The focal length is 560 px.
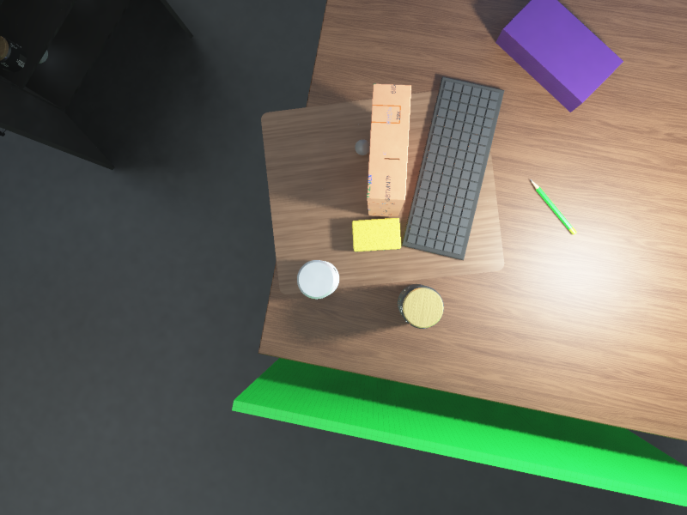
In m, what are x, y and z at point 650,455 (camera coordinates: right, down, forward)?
(0.699, 0.451, 1.266)

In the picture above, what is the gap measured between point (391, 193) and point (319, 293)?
27.1 centimetres

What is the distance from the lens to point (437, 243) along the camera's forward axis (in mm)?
1132

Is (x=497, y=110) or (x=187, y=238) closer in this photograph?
(x=497, y=110)

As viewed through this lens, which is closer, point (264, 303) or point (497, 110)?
point (497, 110)

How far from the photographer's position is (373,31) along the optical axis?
1167mm

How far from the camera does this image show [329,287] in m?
1.049

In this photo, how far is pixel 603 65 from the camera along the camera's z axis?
42.22 inches

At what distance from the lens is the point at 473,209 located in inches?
44.58

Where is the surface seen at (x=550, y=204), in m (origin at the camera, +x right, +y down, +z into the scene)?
(0.420, -0.107, 1.130)

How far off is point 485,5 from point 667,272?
66.2 cm

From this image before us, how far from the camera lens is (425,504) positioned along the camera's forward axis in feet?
6.293

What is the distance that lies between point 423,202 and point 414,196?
0.023 metres

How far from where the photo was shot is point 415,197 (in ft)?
3.739

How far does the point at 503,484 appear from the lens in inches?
75.00

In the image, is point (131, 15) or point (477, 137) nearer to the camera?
point (477, 137)

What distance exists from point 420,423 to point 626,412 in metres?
0.414

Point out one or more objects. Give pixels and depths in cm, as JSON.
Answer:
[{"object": "ball", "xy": [362, 147], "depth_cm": 113.0}, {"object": "jar", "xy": [421, 305], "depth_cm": 99.9}, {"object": "keyboard", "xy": [452, 168], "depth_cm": 113.7}, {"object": "can", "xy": [318, 279], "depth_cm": 105.0}]
